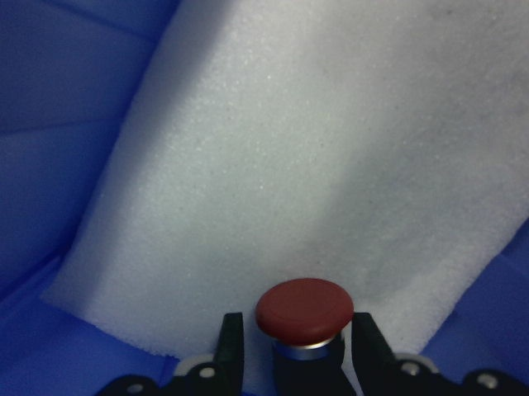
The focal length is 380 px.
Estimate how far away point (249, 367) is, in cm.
18.3
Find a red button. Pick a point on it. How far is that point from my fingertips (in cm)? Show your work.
Where the fingertips would meet: at (296, 336), depth ≈ 16.0 cm
Red button: at (303, 311), depth ≈ 14.2 cm
Forward = object depth - fingertip depth = 14.2 - 16.0 = -1.8 cm
Right of the fingertips ≈ 0.1 cm
Down from the fingertips ≈ -1.6 cm
Distance = √(forward² + right² + down²) = √((-1.8)² + 0.1² + (-1.6)²) = 2.4 cm
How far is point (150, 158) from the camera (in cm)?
15.5
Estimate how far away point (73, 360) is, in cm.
15.9
